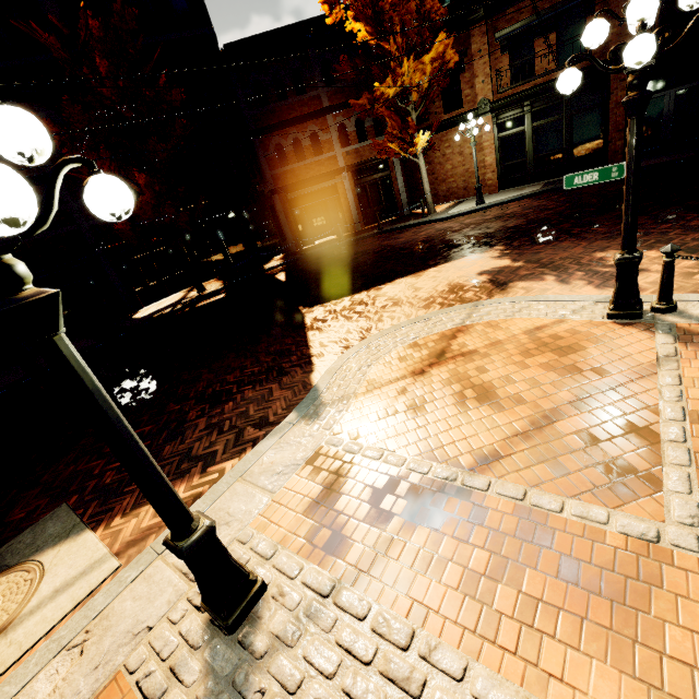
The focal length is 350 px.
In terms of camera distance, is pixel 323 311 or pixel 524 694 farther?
pixel 323 311

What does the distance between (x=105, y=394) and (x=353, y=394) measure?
3.40 metres

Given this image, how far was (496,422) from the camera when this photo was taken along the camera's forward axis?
3766 millimetres

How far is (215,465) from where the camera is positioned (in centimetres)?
468

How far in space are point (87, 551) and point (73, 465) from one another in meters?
2.45

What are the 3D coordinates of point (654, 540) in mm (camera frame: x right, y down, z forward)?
(2064, 1289, 2363)

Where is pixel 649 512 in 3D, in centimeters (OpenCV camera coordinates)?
(219, 119, 255)

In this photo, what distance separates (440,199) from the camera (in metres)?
19.9

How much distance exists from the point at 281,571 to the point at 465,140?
20397 millimetres

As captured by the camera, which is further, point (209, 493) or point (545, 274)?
point (545, 274)

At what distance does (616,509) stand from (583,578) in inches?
25.4

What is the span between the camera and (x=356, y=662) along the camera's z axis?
7.32 ft

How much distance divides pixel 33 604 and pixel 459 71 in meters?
22.0

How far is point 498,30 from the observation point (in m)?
15.1

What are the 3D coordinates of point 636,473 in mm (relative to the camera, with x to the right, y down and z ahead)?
(2333, 1009, 2844)

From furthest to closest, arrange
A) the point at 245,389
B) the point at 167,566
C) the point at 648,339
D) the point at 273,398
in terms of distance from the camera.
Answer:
the point at 245,389
the point at 273,398
the point at 648,339
the point at 167,566

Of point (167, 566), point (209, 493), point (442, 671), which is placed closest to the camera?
point (442, 671)

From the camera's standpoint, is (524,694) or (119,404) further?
(119,404)

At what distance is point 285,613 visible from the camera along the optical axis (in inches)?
103

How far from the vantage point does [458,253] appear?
34.6 ft

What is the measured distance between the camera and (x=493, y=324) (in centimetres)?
593

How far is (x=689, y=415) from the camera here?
10.4ft

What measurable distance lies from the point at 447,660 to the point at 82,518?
15.4 feet
